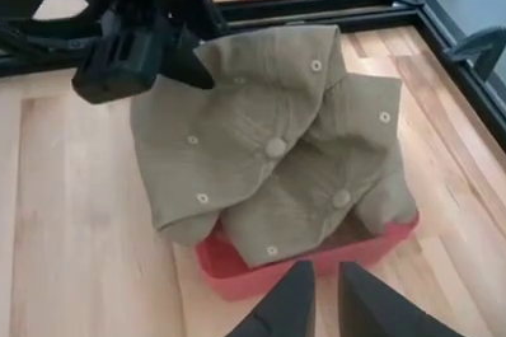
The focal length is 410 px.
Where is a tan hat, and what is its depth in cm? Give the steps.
Pixel: (215, 135)
Opposite edges: (146, 188), (327, 26)
Apparent size = sqrt((327 - 146)^2 + (188 - 26)^2) = 243 px
True size ≈ 18.1 cm
Depth = focal length * true size / apparent size = 410 * 18.1 / 243 = 30.5 cm
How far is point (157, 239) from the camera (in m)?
0.39
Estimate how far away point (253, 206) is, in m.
0.33
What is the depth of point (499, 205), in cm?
44.2
